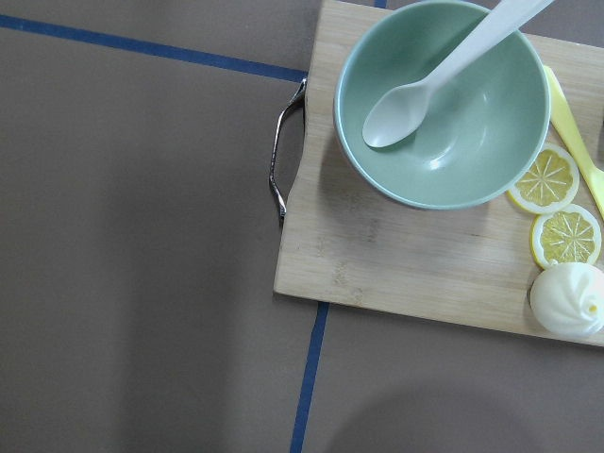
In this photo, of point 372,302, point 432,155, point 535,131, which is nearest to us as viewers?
point 535,131

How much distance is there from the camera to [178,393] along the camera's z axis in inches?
14.18

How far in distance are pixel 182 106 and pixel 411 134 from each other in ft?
0.61

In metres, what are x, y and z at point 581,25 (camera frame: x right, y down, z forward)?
(0.235, -0.168, 0.365)

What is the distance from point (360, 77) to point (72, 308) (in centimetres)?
29.1

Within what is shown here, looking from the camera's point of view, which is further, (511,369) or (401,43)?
(511,369)

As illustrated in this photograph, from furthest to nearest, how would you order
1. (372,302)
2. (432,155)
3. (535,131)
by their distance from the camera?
(372,302) > (432,155) > (535,131)

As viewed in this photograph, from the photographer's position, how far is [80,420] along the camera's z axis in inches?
14.12

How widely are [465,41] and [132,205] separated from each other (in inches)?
10.87

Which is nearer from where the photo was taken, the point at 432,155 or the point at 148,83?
the point at 432,155

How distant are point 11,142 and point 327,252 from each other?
0.27 metres

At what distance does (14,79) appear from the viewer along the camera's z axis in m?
0.35

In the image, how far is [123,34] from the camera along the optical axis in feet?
1.17

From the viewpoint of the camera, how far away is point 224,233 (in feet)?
1.18

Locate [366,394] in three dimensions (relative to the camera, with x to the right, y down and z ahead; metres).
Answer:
(0.053, 0.141, 0.363)

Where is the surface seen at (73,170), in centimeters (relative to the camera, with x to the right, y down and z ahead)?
(-18.8, -4.5, 35.7)

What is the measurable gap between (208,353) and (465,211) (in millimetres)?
240

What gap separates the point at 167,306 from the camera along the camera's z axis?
0.36 metres

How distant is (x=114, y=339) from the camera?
0.36 m

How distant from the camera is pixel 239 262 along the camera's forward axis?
36.0 cm

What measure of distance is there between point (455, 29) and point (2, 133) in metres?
0.36

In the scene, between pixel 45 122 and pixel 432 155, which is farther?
pixel 45 122

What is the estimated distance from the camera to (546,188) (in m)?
0.35
